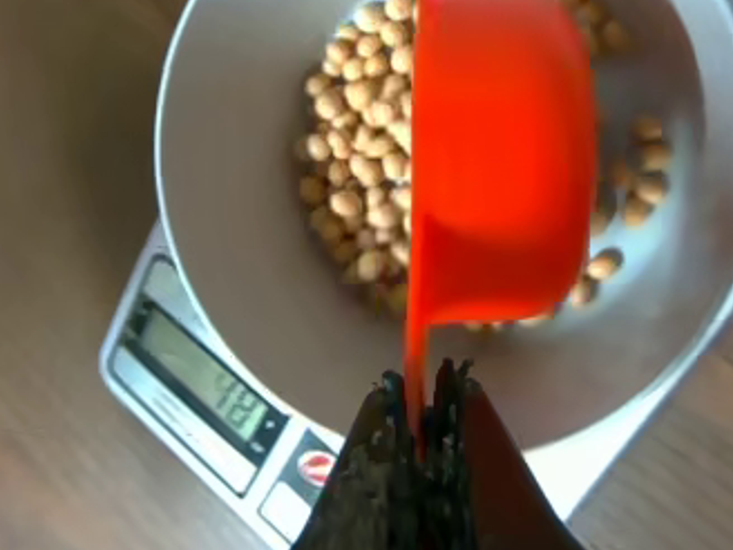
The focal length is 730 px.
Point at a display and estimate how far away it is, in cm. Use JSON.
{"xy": [166, 340], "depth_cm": 24.1}
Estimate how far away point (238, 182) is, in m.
0.17
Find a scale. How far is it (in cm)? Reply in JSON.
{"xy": [255, 450], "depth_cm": 23.2}
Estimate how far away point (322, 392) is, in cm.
15.3
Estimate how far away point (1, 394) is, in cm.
29.6
